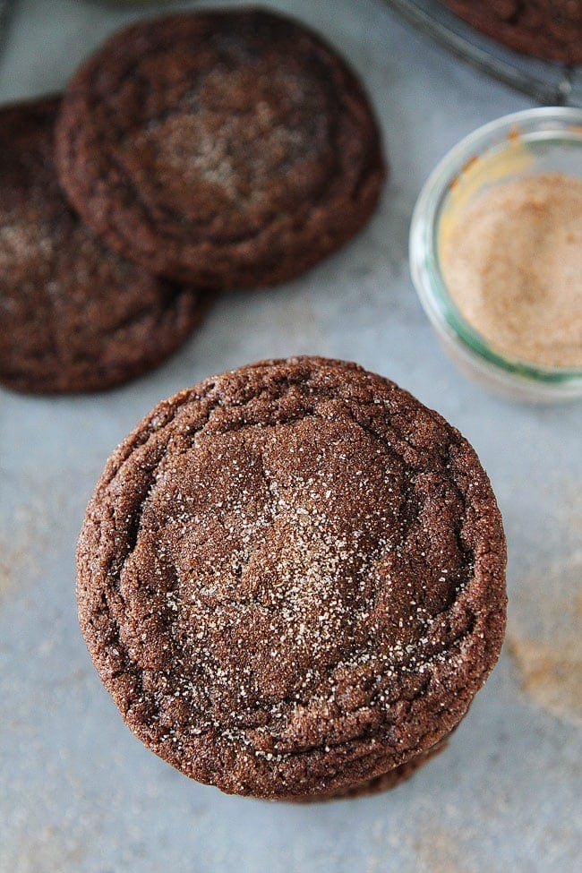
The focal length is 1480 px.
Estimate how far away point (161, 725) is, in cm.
26.2
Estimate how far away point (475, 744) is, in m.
0.337
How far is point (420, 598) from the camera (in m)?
0.260
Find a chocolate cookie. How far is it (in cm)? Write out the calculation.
Position in the image: (292, 579)
Opposite edges: (242, 791), (346, 364)
Size in the image = sqrt((346 - 242)^2 + (791 - 364)^2) = 439 px
Physical size ≈ 7.8 cm
Depth = focal length * physical size / size in the image = 1480 * 7.8 / 439 = 26.3 cm
